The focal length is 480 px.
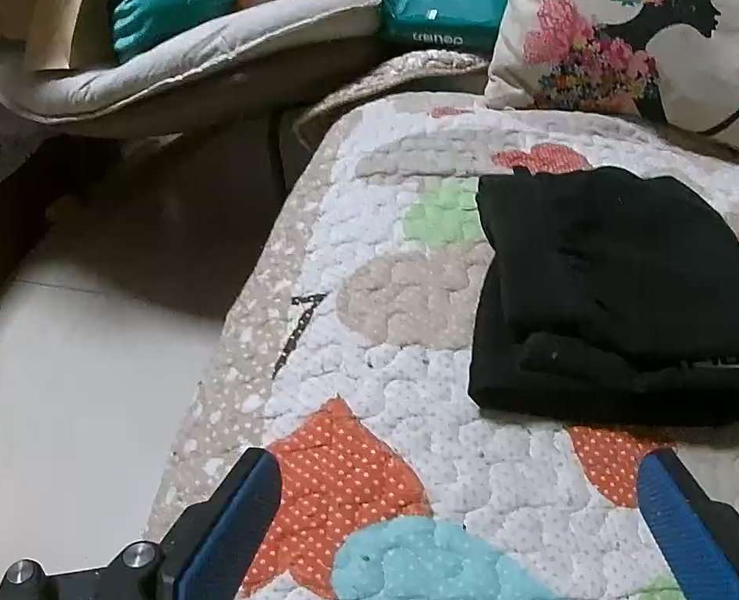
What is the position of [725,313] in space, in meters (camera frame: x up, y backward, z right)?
(-0.005, -0.192, 0.177)

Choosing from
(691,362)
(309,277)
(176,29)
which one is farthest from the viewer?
(176,29)

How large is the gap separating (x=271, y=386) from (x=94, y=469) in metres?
0.515

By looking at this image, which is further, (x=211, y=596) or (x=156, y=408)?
(x=156, y=408)

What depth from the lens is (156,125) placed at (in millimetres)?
557

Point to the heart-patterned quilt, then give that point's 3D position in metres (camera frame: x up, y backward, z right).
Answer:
(432, 587), at (-0.115, -0.167, 0.021)

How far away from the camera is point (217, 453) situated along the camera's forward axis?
24.1cm

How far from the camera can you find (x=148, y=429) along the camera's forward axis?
2.060ft

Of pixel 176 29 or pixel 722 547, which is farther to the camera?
pixel 176 29

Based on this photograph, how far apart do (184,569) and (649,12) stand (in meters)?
0.548

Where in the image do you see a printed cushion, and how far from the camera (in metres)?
(648, 30), 0.369 metres

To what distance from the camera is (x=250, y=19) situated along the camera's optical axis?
479 millimetres

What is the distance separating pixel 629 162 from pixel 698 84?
0.128m

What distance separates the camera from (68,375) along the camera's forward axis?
69.9 centimetres

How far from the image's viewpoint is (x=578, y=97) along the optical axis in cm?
43.7

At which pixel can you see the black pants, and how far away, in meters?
(624, 301), 0.208 meters

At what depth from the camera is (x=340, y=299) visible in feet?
0.949

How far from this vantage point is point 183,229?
953mm

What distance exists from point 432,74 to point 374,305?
35.7 cm

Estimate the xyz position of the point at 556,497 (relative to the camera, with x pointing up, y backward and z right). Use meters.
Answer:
(-0.089, -0.190, 0.082)
